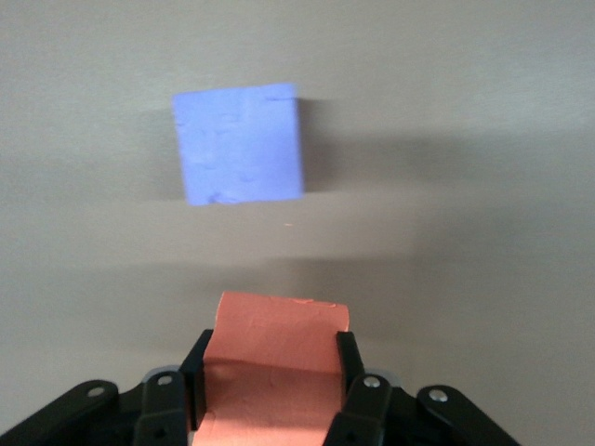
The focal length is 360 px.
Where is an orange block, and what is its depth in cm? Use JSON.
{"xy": [273, 380], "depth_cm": 12.7}
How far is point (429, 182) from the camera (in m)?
0.25
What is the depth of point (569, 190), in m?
0.25
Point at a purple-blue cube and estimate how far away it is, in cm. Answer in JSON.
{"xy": [238, 134], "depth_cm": 18.3}
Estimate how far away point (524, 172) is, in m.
0.25
